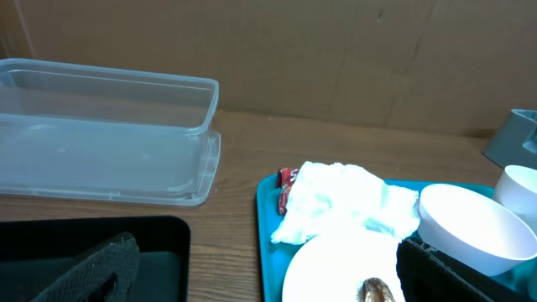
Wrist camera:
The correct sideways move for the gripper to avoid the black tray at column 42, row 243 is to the right.
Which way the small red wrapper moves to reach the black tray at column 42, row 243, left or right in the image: left.
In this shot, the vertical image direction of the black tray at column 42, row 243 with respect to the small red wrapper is down.
